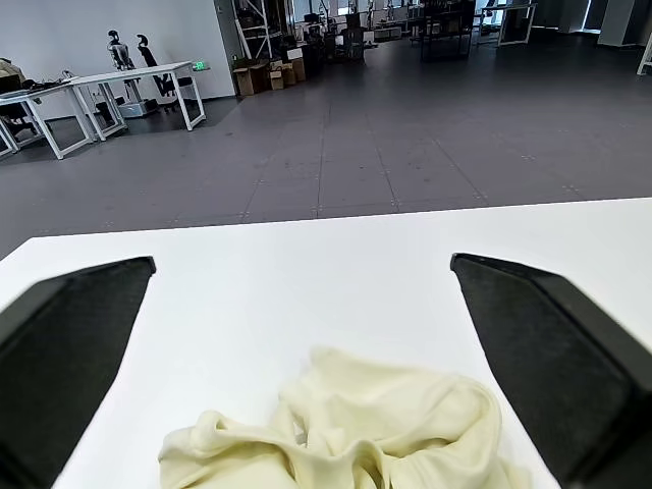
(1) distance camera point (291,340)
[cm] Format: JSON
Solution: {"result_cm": 32.6}
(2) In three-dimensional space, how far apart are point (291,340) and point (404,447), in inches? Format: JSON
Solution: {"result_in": 5.8}
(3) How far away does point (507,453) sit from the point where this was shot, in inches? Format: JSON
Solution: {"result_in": 8.3}
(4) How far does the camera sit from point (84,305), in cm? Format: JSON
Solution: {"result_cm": 7.0}
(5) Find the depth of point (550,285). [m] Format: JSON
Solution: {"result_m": 0.063}
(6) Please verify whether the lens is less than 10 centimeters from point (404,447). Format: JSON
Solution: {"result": false}
